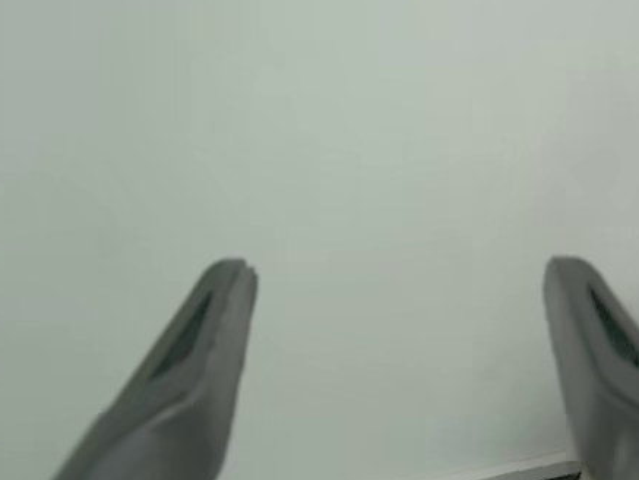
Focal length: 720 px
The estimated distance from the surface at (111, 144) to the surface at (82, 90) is 0.04 m.
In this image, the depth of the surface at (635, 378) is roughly 0.08 m.
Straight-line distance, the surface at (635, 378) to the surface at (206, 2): 0.46 m.
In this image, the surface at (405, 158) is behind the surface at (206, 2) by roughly 0.09 m.
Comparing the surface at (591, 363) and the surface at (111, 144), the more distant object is the surface at (111, 144).
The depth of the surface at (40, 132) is 0.50 m.
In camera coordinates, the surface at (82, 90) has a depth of 0.49 m.
